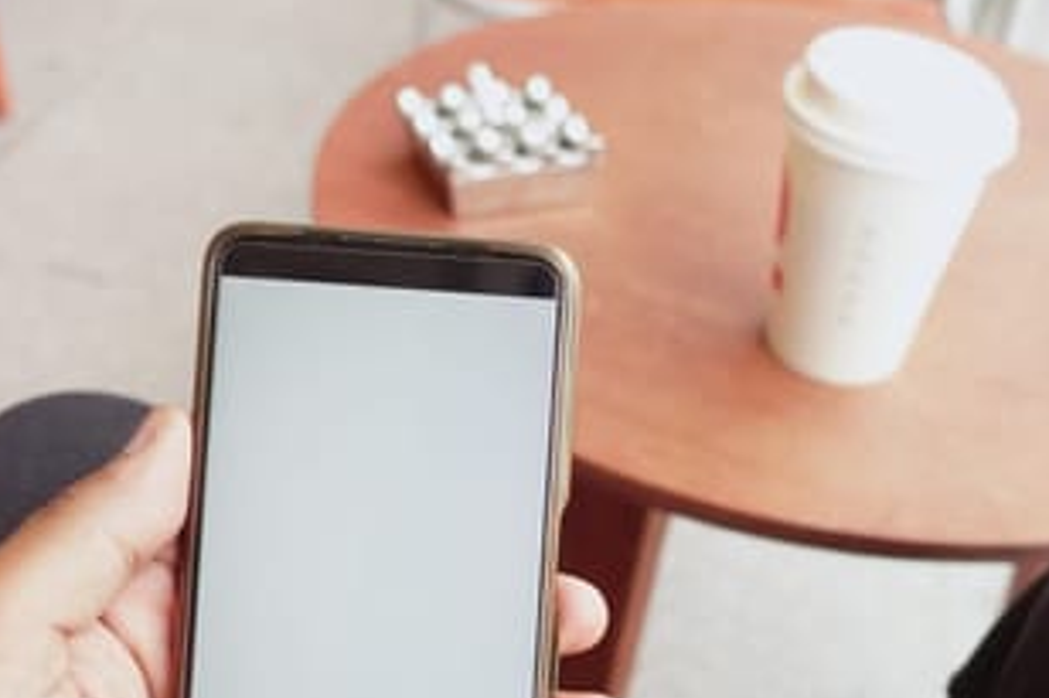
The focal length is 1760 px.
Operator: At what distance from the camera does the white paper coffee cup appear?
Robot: 0.643 metres
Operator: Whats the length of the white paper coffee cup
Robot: 0.130 metres
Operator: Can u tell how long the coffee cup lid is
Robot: 0.085 metres
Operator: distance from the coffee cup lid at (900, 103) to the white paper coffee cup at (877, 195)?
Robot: 0.034 metres
